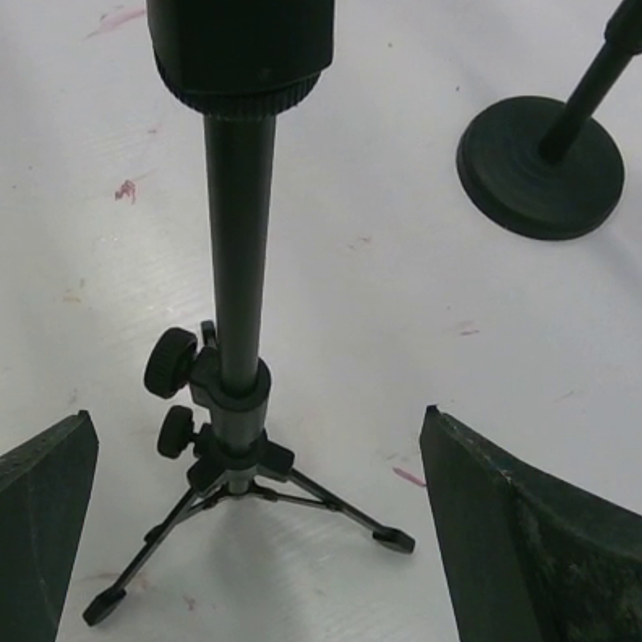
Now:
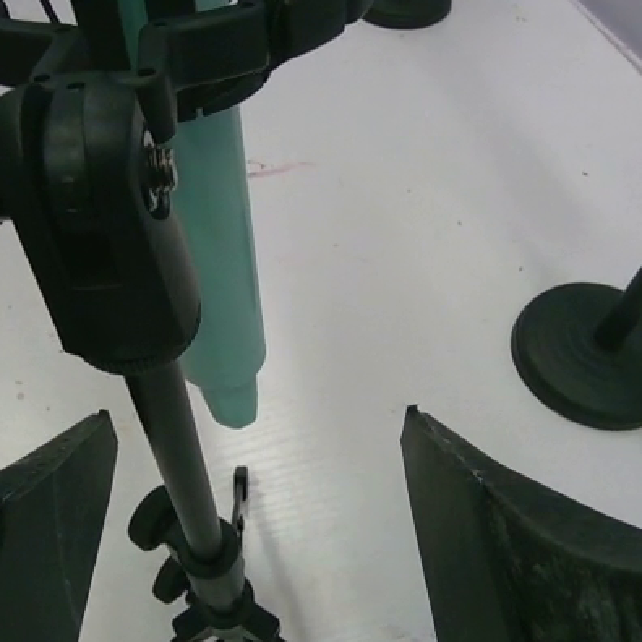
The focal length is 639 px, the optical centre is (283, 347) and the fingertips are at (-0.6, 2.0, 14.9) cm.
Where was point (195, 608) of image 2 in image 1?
[207, 457]
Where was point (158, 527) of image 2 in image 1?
[178, 370]
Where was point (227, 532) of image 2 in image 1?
[261, 366]
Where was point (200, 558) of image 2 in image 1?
[233, 390]
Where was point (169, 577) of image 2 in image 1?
[174, 431]
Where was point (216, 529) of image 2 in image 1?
[255, 360]
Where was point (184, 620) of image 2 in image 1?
[198, 469]
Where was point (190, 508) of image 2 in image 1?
[234, 340]
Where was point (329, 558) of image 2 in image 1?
[313, 396]
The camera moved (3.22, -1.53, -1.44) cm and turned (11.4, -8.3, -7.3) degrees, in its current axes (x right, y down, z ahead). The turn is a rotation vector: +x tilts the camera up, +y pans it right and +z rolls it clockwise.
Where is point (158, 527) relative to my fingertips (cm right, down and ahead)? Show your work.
Same point in image 1: (178, 370)
Lens distortion: small
Without the rotation = (178, 370) rotated by (-11.4, 8.3, 7.3) degrees = (260, 491)
Disparity in x = 260 - 158 = 102 px
Pixels from centre = 260 - 283 = -23 px
Depth = (focal length × move right - pixels from centre × move ahead) / disparity = (639 × 3.22 - (-23) × (-1.44)) / 102 = (2057.58 - 33.12) / 102 = 2024.46 / 102 = 19.8 cm
Right of the camera = (x - centre x) × depth / focal length = (158 - 283) × 19.8 / 639 = -3.9 cm
Down from the camera = (y - centre y) × depth / focal length = (527 - 347) × 19.8 / 639 = 5.6 cm
Offset = (right, down, depth) - fingertips = (-3.9, 5.6, 19.8) - (-0.6, 2.0, 14.9) = (-3.3, 3.6, 4.9) cm
Between the fingers? no
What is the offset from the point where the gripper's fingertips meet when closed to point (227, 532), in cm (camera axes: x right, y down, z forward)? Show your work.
Same point in image 1: (261, 366)
Lens distortion: small
Without the rotation = (261, 366) rotated by (-11.4, 8.3, 7.3) degrees = (344, 499)
Disparity in x = 344 - 227 = 117 px
Pixels from centre = 344 - 283 = 61 px
Depth = (focal length × move right - pixels from centre × move ahead) / disparity = (639 × 3.22 - 61 × (-1.44)) / 117 = (2057.58 - (-87.84)) / 117 = 2145.42 / 117 = 18.3 cm
Right of the camera = (x - centre x) × depth / focal length = (227 - 283) × 18.3 / 639 = -1.6 cm
Down from the camera = (y - centre y) × depth / focal length = (532 - 347) × 18.3 / 639 = 5.3 cm
Offset = (right, down, depth) - fingertips = (-1.6, 5.3, 18.3) - (-0.6, 2.0, 14.9) = (-1.0, 3.3, 3.4) cm
Between the fingers? no
